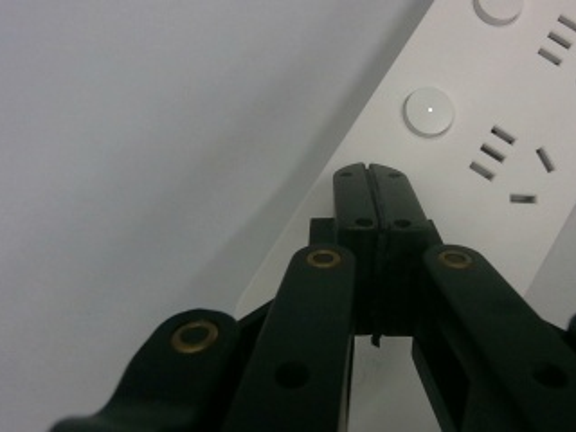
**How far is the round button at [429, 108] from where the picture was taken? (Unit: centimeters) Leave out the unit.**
11.3

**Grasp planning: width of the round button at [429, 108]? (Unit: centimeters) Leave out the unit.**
1.4

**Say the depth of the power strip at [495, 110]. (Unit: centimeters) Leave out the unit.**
11.6

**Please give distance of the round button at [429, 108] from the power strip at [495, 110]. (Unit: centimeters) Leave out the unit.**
2.1

